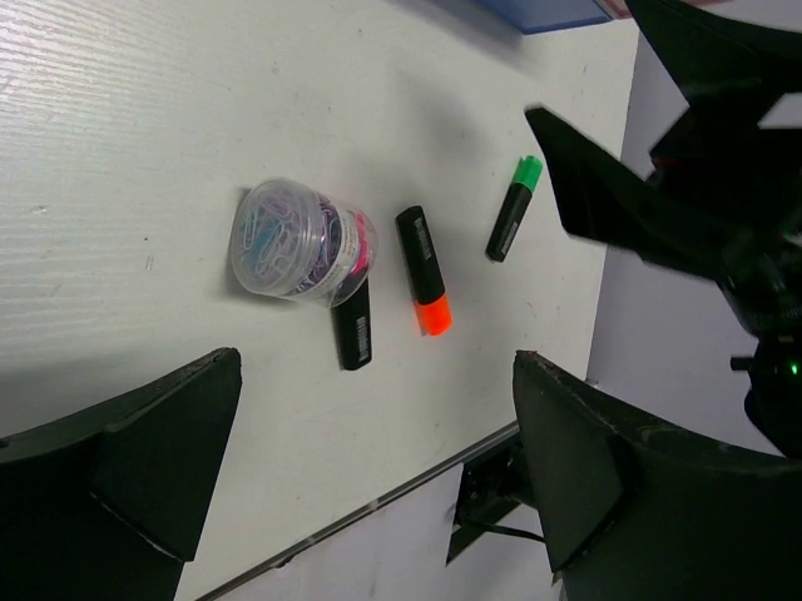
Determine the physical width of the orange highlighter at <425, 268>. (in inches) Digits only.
1.0

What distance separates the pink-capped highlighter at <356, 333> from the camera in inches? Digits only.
13.0

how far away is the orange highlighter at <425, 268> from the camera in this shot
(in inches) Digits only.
14.7

